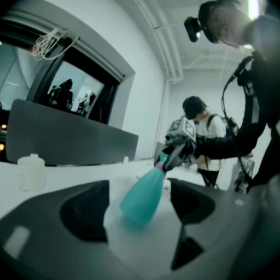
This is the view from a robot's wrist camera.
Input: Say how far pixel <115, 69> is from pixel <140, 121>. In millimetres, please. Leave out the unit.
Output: 741
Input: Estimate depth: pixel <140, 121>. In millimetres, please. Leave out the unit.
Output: 1099
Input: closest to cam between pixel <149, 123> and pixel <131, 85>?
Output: pixel <131, 85>
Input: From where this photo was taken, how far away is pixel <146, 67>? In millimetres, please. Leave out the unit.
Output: 1012
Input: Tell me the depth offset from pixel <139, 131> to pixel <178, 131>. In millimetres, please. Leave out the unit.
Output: -861
